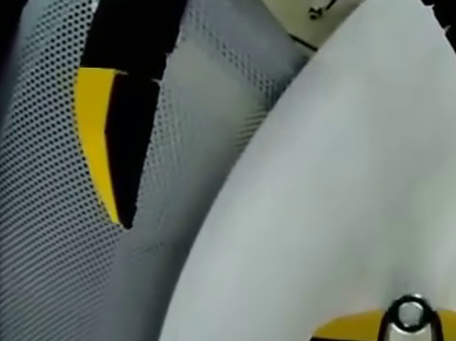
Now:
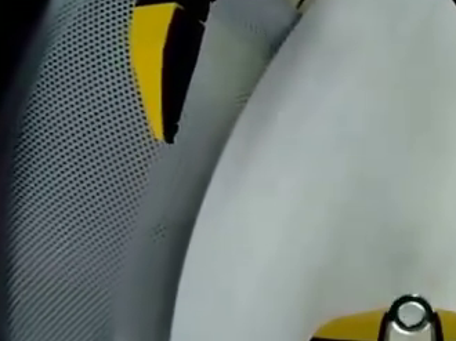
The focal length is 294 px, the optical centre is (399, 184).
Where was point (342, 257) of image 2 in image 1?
out of view
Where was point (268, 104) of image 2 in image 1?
[253, 187]
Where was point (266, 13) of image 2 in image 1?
[261, 59]
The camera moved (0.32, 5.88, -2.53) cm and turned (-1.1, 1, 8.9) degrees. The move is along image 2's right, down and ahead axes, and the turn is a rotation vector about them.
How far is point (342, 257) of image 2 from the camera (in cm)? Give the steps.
Match in image 1: out of view, so can't triangulate
Depth ≈ 13.6 cm
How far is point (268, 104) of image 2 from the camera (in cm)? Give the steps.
Match in image 1: (253, 187)
Lens distortion: too large to triangulate
Depth ≈ 16.0 cm
